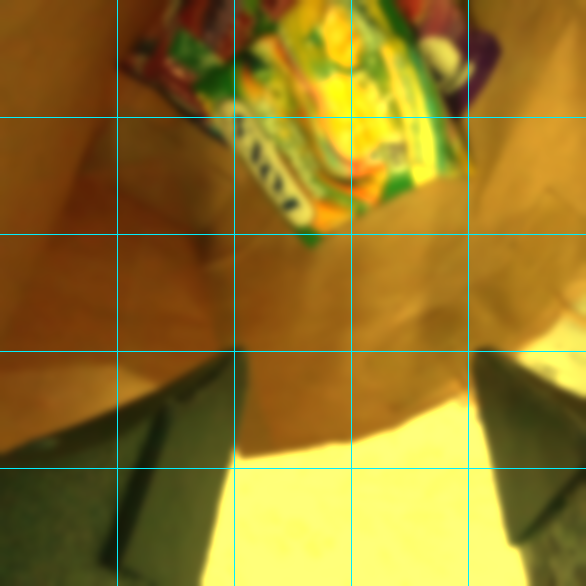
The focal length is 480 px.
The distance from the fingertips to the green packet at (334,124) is 7.4 in.
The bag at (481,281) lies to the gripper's right.
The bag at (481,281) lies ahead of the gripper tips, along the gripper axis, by 4.3 in.
